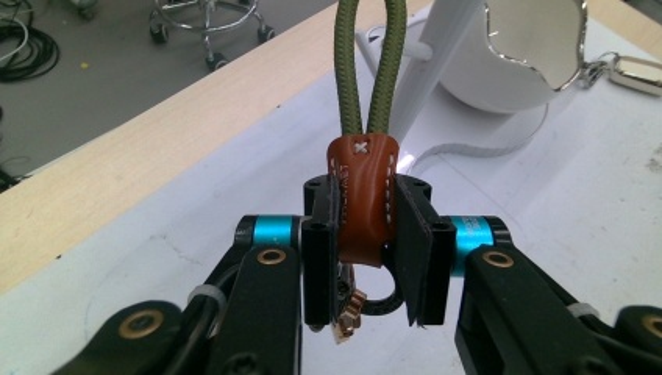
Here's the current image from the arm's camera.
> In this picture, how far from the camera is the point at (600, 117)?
35.3 cm
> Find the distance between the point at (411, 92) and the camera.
19.0 cm
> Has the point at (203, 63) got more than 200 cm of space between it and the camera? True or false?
false
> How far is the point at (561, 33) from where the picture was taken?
29.7 cm
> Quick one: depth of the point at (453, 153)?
30.9 cm
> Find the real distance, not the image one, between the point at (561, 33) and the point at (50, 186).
44.9 cm
